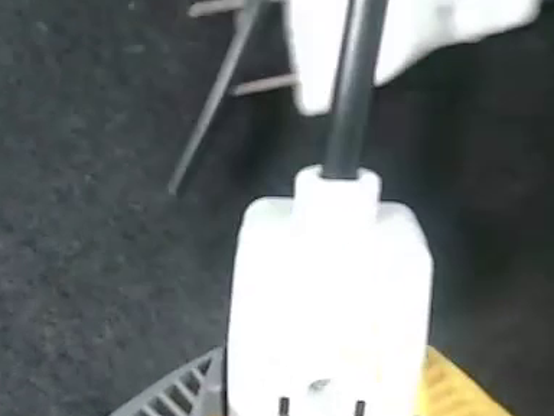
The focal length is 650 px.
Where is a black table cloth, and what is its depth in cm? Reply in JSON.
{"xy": [16, 103], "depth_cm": 11.6}
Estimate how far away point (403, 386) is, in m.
0.10
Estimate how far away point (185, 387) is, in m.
0.11
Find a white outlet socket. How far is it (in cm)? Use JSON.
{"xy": [326, 291], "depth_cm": 9.7}
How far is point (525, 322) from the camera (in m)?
0.13
